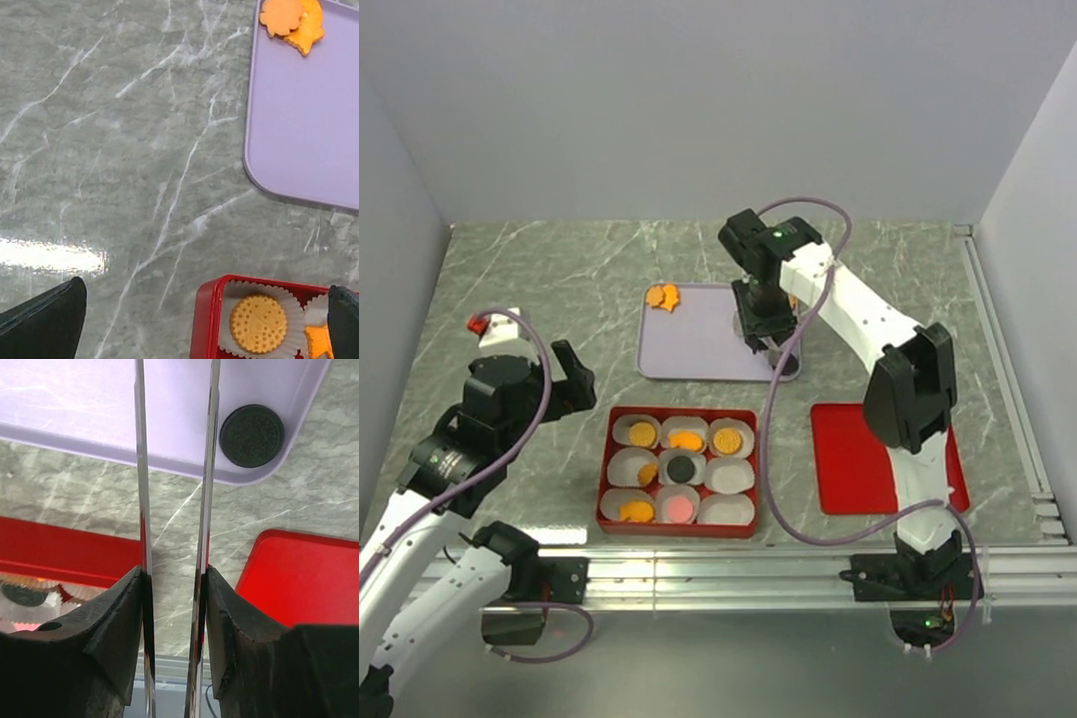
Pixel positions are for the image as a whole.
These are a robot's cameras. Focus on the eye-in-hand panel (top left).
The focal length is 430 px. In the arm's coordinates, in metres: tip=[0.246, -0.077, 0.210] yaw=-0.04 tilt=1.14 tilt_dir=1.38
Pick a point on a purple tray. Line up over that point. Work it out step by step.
Purple tray: pixel (354, 131)
Where the gripper would land: (136, 319)
Offset right in the picture ≈ 0.205 m
Offset up in the picture ≈ 0.191 m
Picture right, in the arm's axes = (cos(yaw), sin(yaw)) = (cos(-0.04), sin(-0.04)) = (0.999, -0.040)
Picture up, in the arm's axes = (-sin(yaw), cos(yaw)) = (0.040, 0.999)
Move = offset right · picture right + offset up · picture up = 0.205 · (0.999, -0.040) + 0.191 · (0.040, 0.999) = (0.212, 0.183) m
Goal = tip + move = (0.246, -0.077) + (0.212, 0.183) = (0.458, 0.106) m
Distance to move = √(0.212² + 0.183²) = 0.280 m
Lined up before the move (within 0.02 m)? 0.280 ≥ 0.02, so no
